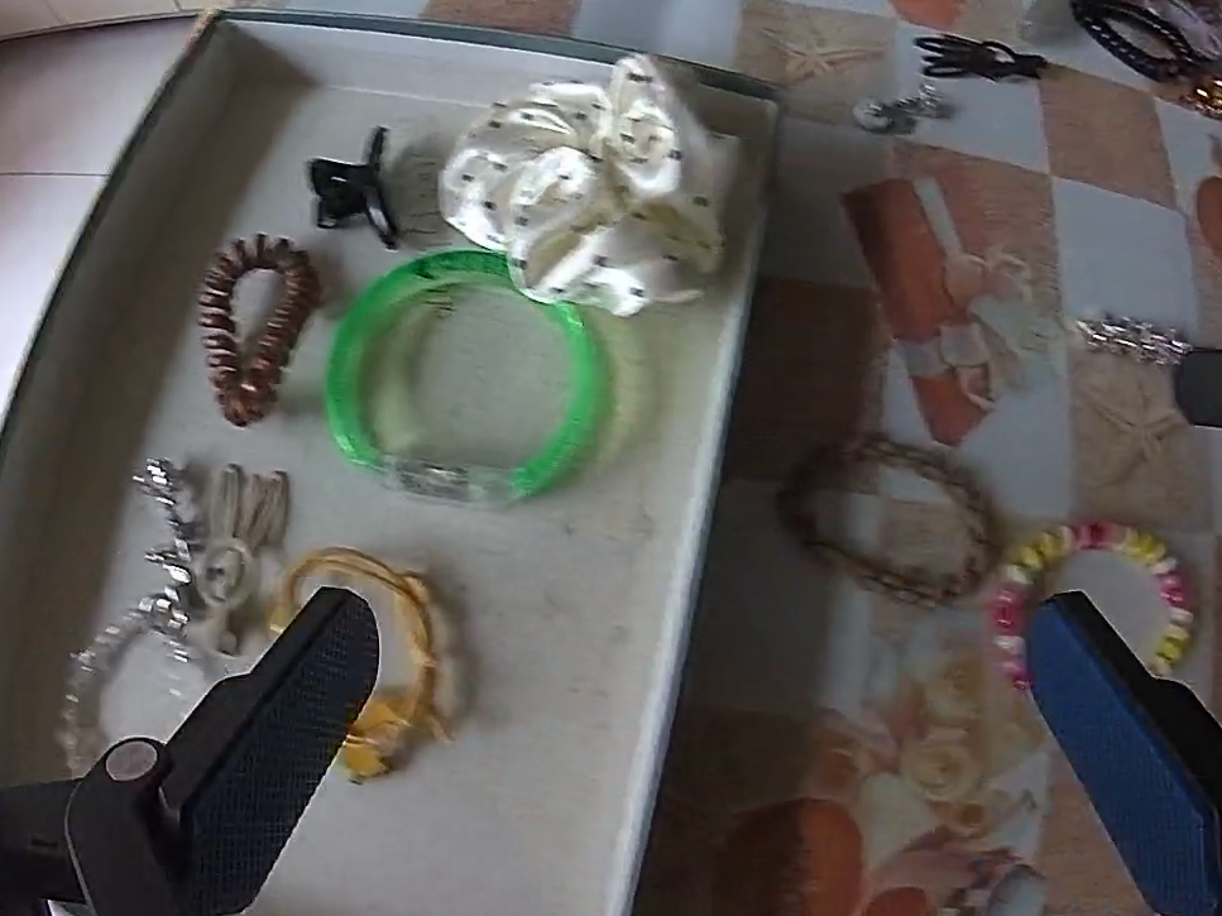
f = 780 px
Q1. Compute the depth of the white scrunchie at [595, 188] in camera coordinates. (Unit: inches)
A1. Seen from the camera, the white scrunchie at [595, 188] lies at a depth of 7.7 inches.

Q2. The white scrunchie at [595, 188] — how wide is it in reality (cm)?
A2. The estimated width of the white scrunchie at [595, 188] is 6.3 centimeters.

